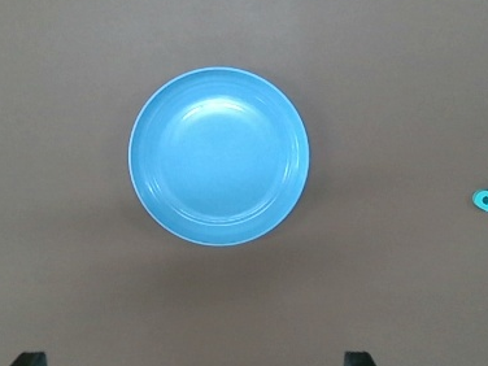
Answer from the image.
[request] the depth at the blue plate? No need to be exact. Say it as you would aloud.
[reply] fifty-six centimetres
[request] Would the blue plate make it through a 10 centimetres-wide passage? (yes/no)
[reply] no
